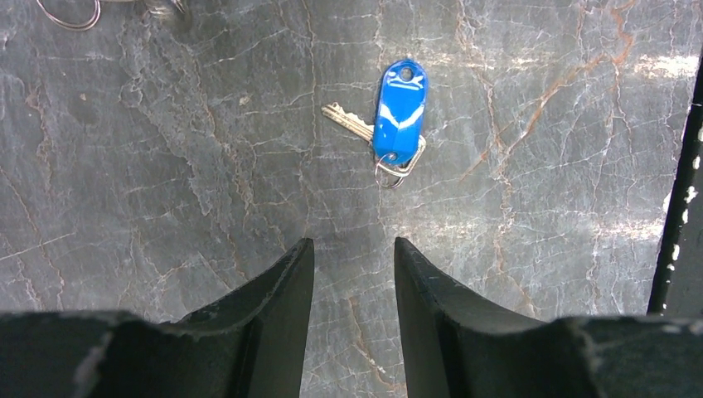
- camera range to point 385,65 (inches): 6.7
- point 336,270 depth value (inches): 7.5
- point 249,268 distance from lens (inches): 7.4
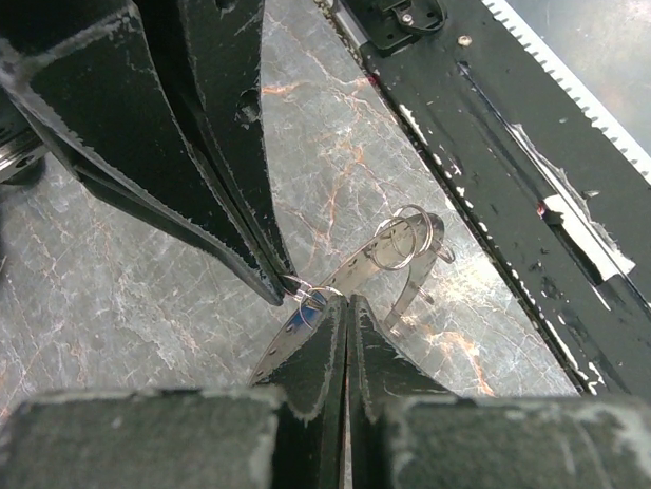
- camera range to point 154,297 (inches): 14.9
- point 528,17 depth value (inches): 14.8
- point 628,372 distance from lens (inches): 10.6
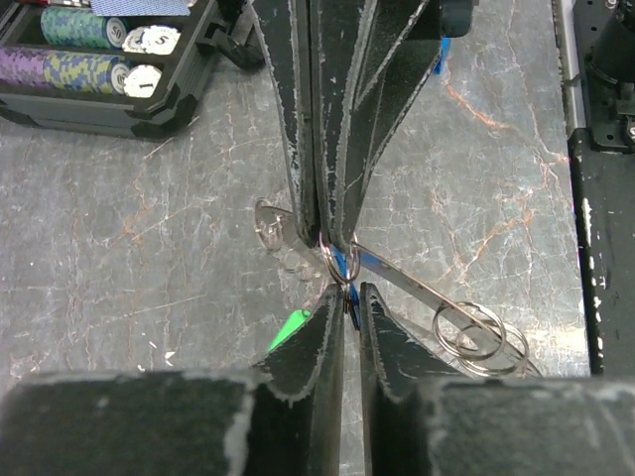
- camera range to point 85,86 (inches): 16.2
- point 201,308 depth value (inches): 14.6
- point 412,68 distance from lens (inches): 5.3
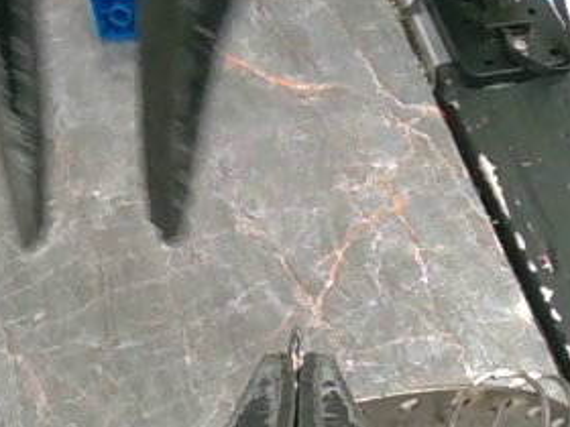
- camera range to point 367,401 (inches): 14.8
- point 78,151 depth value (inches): 19.3
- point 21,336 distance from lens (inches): 16.2
